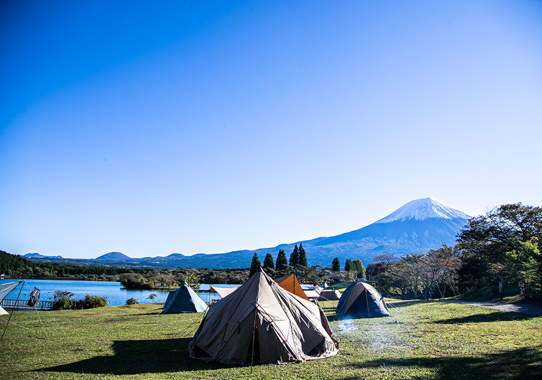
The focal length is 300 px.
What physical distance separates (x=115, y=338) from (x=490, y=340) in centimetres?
1334

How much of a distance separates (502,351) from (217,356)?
807 centimetres

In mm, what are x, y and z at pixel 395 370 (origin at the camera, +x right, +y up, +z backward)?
(3043, -4401, -7438)

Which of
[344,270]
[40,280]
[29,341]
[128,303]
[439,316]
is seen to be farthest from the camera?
[344,270]

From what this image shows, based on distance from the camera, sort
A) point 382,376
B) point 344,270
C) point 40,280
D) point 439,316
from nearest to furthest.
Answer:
1. point 382,376
2. point 439,316
3. point 40,280
4. point 344,270

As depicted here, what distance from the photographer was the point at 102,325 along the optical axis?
14.6 metres

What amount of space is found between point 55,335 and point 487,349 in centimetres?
1526

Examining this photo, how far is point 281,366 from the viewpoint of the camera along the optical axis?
7883 millimetres

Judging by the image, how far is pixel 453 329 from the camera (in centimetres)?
1231

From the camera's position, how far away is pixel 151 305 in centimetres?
2642

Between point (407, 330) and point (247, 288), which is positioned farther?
point (407, 330)

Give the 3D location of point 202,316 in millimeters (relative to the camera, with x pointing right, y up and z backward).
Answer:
(-4242, -7820, -18906)

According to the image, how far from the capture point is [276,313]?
29.1ft

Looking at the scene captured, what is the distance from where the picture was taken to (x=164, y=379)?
6.90 m

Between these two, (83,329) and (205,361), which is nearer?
(205,361)

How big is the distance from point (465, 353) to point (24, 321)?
19624 millimetres

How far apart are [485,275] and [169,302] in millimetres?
31721

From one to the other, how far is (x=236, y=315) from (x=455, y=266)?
33.6 meters

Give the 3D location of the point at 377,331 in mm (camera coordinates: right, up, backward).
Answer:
(4438, -5872, -12633)

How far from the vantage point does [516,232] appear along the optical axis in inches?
1008

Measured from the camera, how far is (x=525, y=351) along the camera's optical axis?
28.0 feet

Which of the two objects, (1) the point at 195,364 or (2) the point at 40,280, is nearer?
(1) the point at 195,364

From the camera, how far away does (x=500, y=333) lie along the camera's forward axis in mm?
11125
